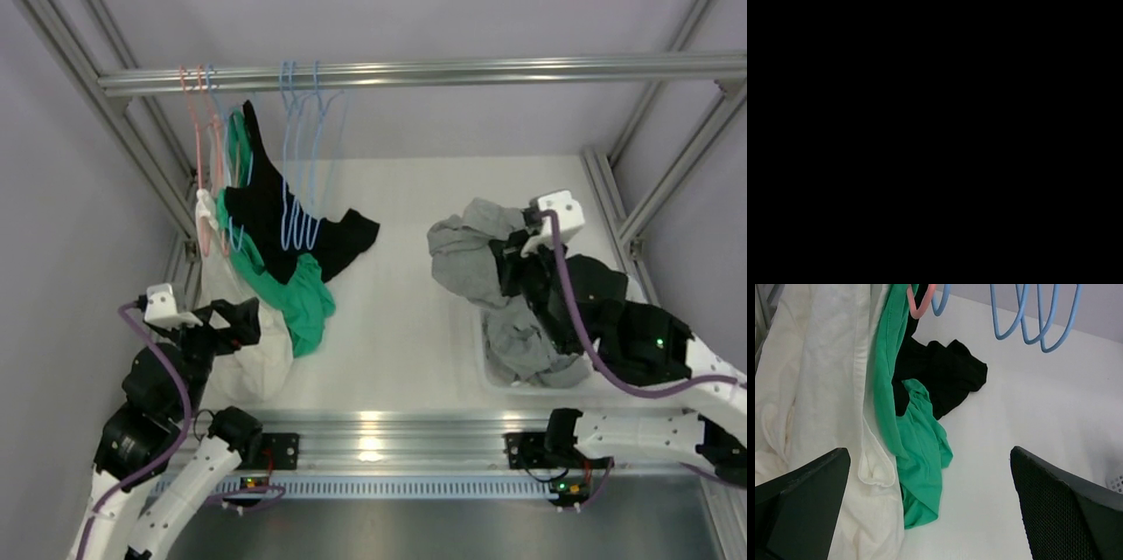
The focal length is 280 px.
Counting only the direction the gripper points, the white garment located at (816,404) is ahead of the jaw tips by 82 mm.
Measured sideways from the fingers, the position of the white garment located at (816,404) is 97 mm to the left.
Centering the tool tip on the green garment located at (918,453) calls for a sideways translation of 12 mm to the left.
The distance between the camera and the green garment located at (918,453) comes out to 393 mm.
